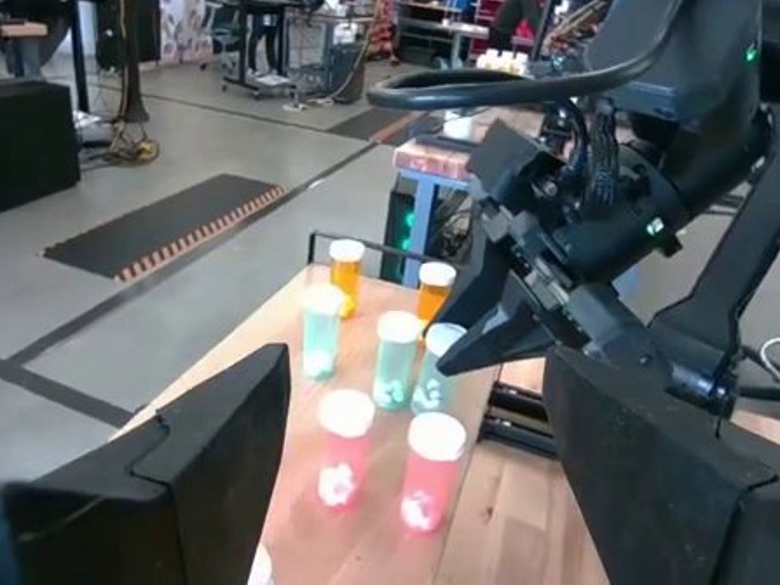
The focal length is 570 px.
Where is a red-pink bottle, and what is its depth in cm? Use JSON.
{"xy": [437, 433], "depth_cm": 27.4}
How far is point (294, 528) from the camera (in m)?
0.286
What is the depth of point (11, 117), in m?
2.945
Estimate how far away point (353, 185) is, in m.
3.885
